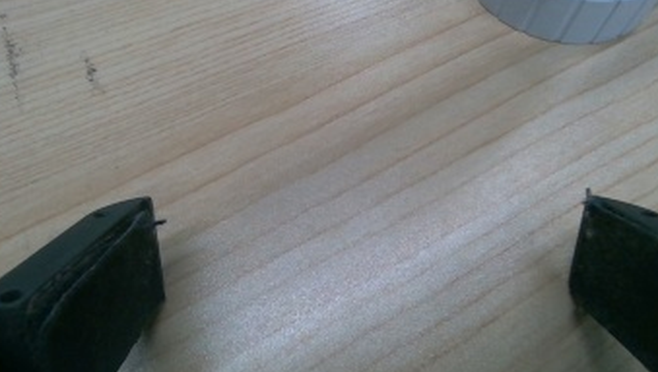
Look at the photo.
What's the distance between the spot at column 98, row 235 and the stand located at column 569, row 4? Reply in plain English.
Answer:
The distance is about 13.2 cm.
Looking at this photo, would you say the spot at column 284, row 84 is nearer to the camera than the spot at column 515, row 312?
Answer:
nope
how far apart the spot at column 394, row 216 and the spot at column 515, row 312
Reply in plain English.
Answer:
approx 3.4 cm
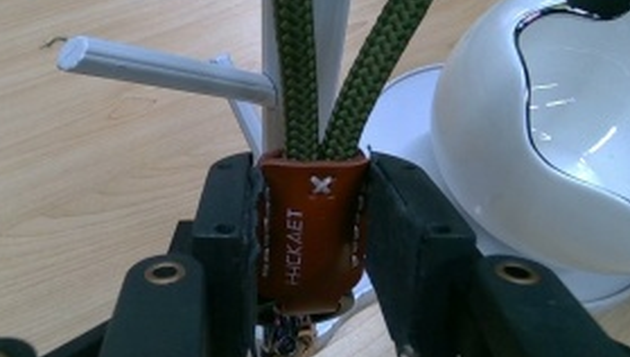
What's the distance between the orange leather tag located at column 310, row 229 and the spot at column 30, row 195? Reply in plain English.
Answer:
The distance is about 21.8 cm.
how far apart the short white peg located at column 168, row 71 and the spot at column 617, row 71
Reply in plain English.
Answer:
approx 25.0 cm
